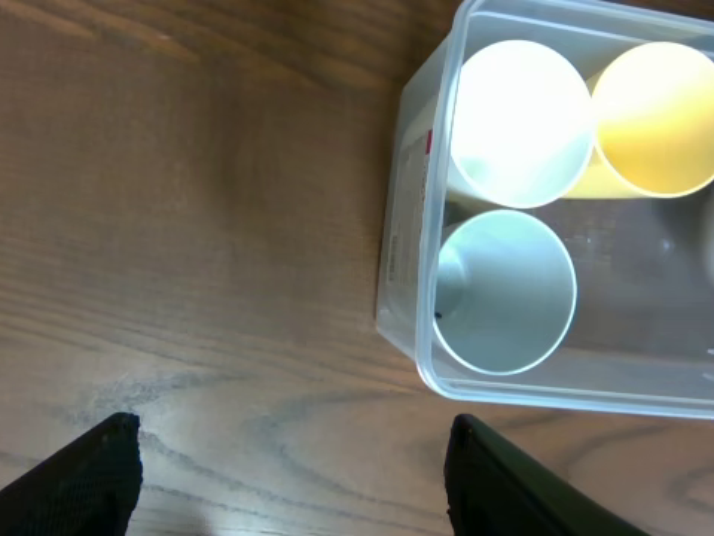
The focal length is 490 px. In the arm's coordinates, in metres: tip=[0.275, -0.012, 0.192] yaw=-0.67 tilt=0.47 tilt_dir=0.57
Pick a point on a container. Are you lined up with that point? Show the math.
Container: at (658, 355)
Spot straight below the gripper: (231, 319)
Offset right in the image ≈ 0.299 m
Offset up in the image ≈ -0.027 m
Image right, in the arm's axes = (cos(yaw), sin(yaw)) = (cos(-0.67), sin(-0.67)) = (0.784, -0.621)
Image up, in the arm's axes = (-sin(yaw), cos(yaw)) = (0.621, 0.784)
Move = offset right × image right + offset up × image up = 0.299 × (0.784, -0.621) + (-0.027) × (0.621, 0.784) = (0.218, -0.207) m
Target = tip + move = (0.275, -0.012) + (0.218, -0.207) = (0.493, -0.219) m
Distance to move = √(0.218² + (-0.207)²) = 0.301 m
Lined up (within 0.02 m)? 0.301 ≥ 0.02, so no
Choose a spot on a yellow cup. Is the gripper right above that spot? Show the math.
Yellow cup: at (664, 97)
Spot straight below the gripper: (231, 319)
Offset right in the image ≈ 0.218 m
Offset up in the image ≈ 0.123 m
Image right, in the arm's axes = (cos(yaw), sin(yaw)) = (cos(-0.67), sin(-0.67)) = (0.784, -0.621)
Image up, in the arm's axes = (-sin(yaw), cos(yaw)) = (0.621, 0.784)
Move = offset right × image right + offset up × image up = 0.218 × (0.784, -0.621) + 0.123 × (0.621, 0.784) = (0.247, -0.039) m
Target = tip + move = (0.275, -0.012) + (0.247, -0.039) = (0.522, -0.051) m
Distance to move = √(0.247² + (-0.039)²) = 0.250 m
Lined up (within 0.02 m)? 0.250 ≥ 0.02, so no
